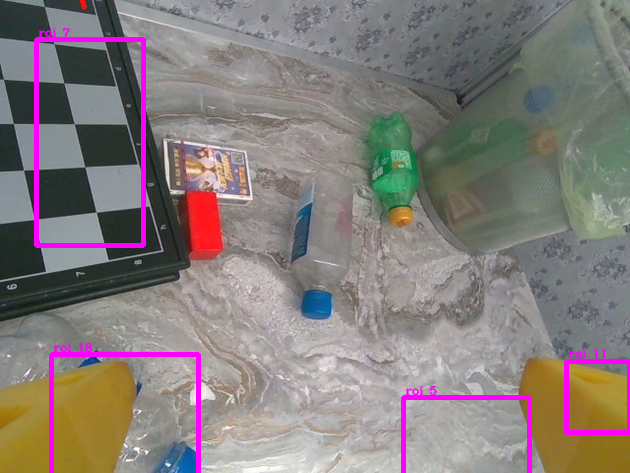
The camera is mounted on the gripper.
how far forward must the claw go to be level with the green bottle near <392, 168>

423 millimeters.

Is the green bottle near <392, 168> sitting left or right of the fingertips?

Right.

